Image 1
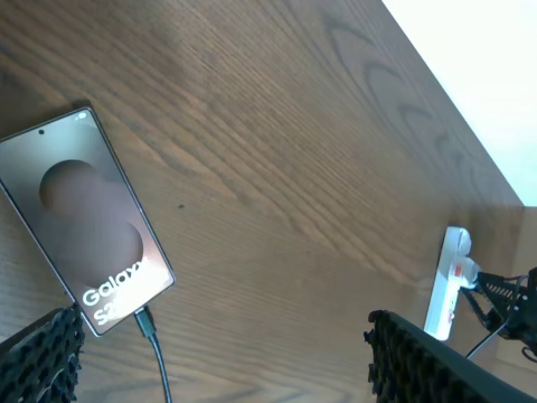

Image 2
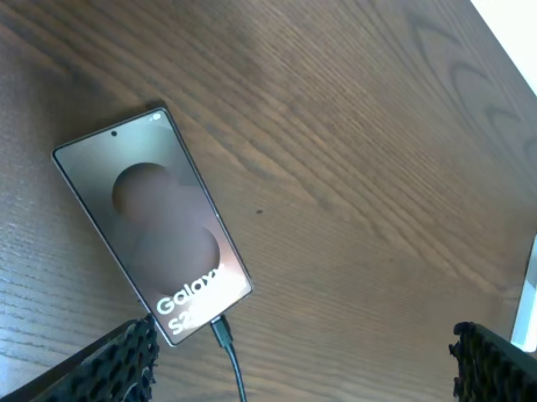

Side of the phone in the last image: left.
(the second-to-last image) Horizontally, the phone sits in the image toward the left.
